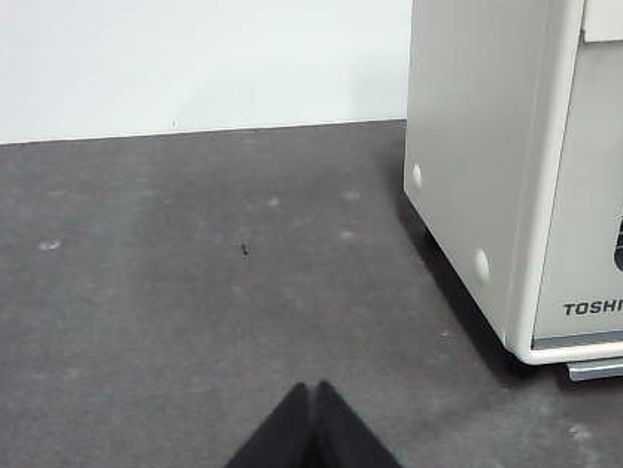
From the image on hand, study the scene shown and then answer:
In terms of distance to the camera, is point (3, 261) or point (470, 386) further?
point (3, 261)

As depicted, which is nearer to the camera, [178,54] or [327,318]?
[327,318]

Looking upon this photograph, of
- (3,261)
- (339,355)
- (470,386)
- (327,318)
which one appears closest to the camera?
(470,386)

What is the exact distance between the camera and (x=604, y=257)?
0.301 meters

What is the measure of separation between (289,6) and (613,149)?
482 mm

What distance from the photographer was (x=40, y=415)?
1.100 feet

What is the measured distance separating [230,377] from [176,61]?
0.440m

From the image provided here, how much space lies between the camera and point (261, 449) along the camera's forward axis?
95 mm

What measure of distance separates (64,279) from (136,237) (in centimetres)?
7.0

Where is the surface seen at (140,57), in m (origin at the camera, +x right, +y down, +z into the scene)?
(-0.175, -0.181, 0.696)

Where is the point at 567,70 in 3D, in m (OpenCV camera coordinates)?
(0.097, -0.062, 0.257)

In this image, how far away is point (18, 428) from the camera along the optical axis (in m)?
0.327

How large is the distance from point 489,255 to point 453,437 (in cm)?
9.0

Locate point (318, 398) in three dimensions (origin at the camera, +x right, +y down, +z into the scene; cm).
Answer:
(0.1, 3.0, 12.1)

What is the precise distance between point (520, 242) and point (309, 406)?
21.5 cm

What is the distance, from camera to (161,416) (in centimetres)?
33.2

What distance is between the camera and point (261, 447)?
0.096 meters

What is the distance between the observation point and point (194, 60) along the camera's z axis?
0.704 metres

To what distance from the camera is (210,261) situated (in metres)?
0.473

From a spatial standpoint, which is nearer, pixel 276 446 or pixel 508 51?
pixel 276 446

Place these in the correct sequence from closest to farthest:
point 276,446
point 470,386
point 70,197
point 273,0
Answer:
1. point 276,446
2. point 470,386
3. point 70,197
4. point 273,0

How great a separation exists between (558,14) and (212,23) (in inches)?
19.59

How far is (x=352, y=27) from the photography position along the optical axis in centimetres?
70.9
